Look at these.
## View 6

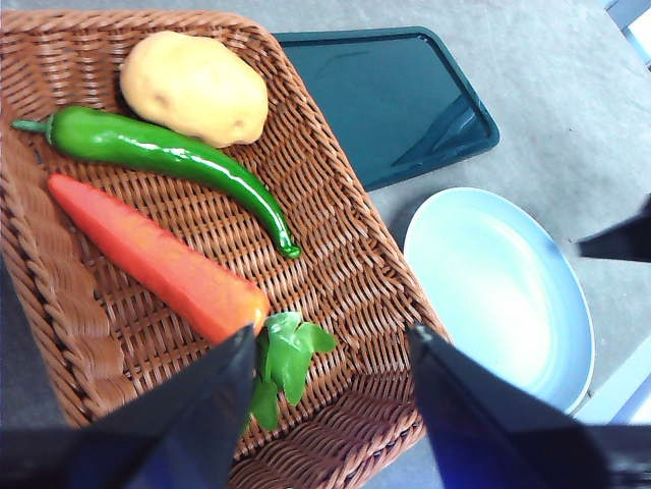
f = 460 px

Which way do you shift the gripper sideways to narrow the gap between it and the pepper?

Left

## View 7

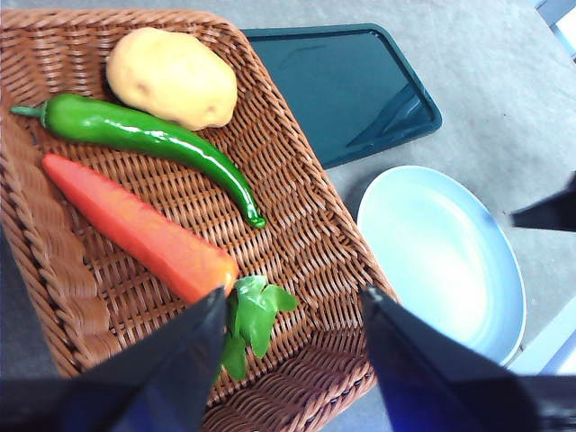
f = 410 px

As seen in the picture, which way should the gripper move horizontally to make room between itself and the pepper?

Right

